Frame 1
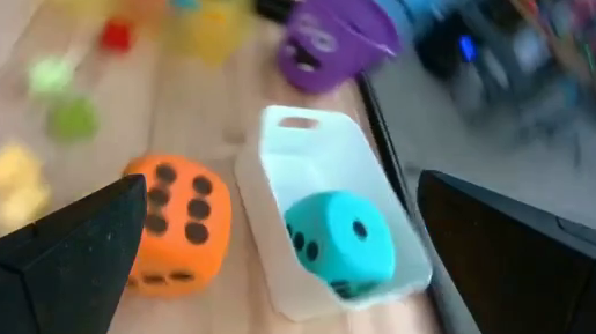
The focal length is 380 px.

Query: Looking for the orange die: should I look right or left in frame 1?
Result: left
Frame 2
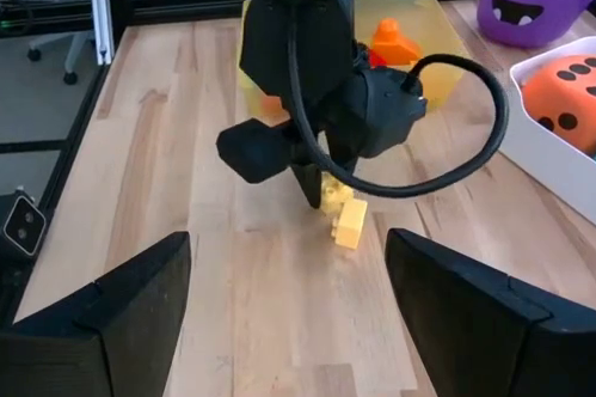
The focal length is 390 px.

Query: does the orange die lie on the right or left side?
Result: right
